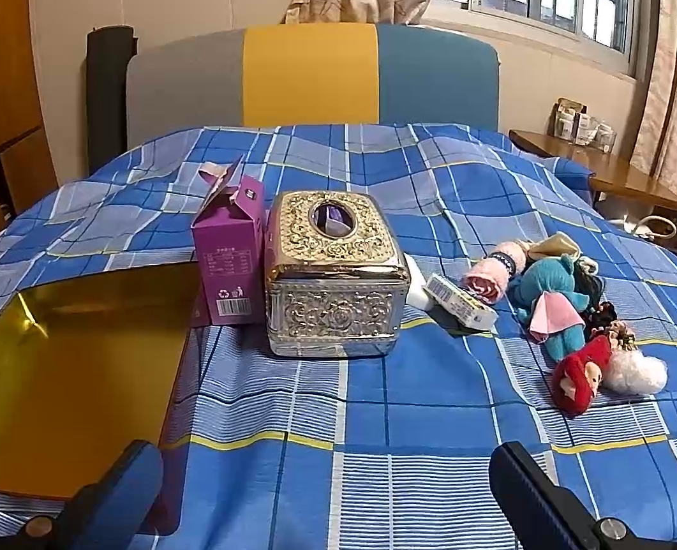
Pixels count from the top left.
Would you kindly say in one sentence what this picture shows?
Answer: The picture shows a gripper's view of a bed with a blue checked cover, on which boxes and small plush toys are laid out.
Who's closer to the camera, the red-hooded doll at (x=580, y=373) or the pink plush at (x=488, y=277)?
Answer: the red-hooded doll
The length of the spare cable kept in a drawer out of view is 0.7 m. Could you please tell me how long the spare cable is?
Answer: The spare cable is 0.7 m long.
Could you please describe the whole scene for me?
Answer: A bed with a blue plaid cover has several items on it, including an open box with a gold interior, a purple carton, an ornate metallic box with an opening on top, and a group of small soft toys. Behind it is a headboard in grey, yellow and teal, with a window above and a wooden surface to the right. Two dark gripper fingers show at the bottom of the view.
